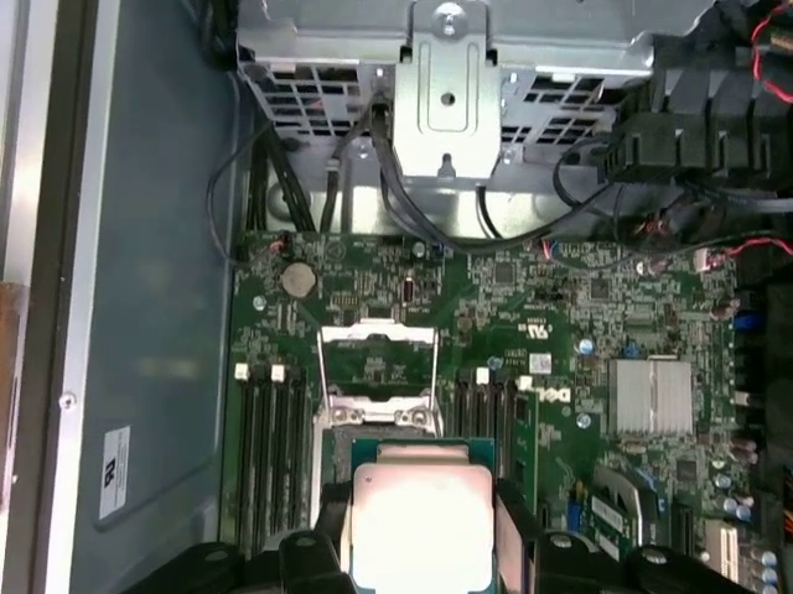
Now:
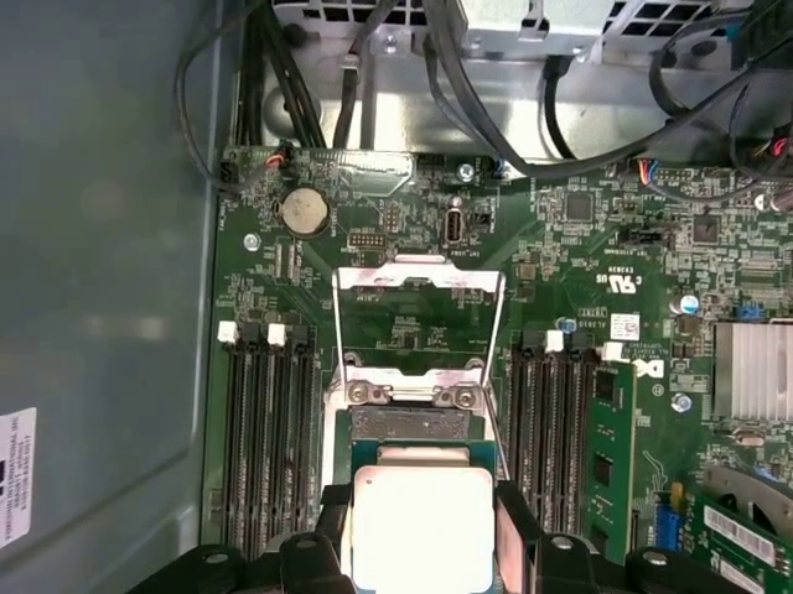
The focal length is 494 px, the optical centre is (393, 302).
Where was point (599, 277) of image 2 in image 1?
[519, 326]
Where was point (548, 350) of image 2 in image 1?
[478, 383]
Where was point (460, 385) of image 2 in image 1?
[415, 409]
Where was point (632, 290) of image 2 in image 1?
[545, 335]
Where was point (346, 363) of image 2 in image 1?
[329, 393]
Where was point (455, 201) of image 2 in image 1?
[410, 271]
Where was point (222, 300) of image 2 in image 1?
[236, 346]
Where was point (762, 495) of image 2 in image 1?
[621, 485]
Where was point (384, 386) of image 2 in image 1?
[358, 410]
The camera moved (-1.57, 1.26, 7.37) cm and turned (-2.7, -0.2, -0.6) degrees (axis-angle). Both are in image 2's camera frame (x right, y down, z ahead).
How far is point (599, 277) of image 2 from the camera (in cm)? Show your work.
In image 1: (519, 326)
Lens distortion: small
Without the rotation = (519, 326) rotated by (2.7, 0.2, 0.6) degrees = (521, 304)
Disparity in x = 521 - 599 = -78 px
Pixels from centre = 521 - 393 = 128 px
Depth = (focal length * move right - pixels from centre * move ahead) / disparity = (494 * (-1.57) - 128 * 7.37) / (-78) = (-775.58 - 943.36) / (-78) = -1718.94 / (-78) = 22.0 cm
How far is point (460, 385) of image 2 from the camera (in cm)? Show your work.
In image 1: (415, 409)
Lens distortion: small
Without the rotation = (415, 409) rotated by (2.7, 0.2, 0.6) degrees = (416, 385)
Disparity in x = 416 - 460 = -44 px
Pixels from centre = 416 - 393 = 23 px
Depth = (focal length * move right - pixels from centre * move ahead) / disparity = (494 * (-1.57) - 23 * 7.37) / (-44) = (-775.58 - 169.51) / (-44) = -945.09 / (-44) = 21.5 cm
